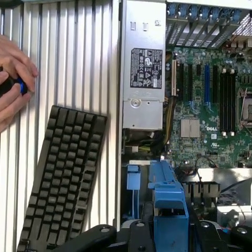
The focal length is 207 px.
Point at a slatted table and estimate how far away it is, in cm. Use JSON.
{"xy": [83, 52], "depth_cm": 49.0}
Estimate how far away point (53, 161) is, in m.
0.44
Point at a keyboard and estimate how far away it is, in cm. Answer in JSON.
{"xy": [62, 178], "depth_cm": 44.6}
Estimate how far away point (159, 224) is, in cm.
11.6
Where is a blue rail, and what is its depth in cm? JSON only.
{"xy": [168, 209], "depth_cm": 12.6}
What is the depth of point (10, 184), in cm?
46.3
